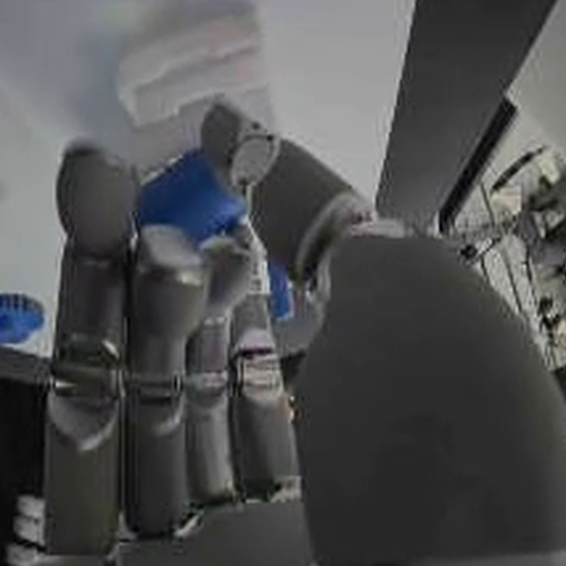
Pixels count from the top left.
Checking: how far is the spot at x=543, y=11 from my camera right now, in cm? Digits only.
13

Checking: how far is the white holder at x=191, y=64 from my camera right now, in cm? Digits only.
13

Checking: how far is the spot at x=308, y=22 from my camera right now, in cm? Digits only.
13

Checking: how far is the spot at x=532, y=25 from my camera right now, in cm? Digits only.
14

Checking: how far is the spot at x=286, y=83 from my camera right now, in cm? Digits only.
15

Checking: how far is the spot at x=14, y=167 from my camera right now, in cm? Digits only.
13

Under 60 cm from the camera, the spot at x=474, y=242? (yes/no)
no

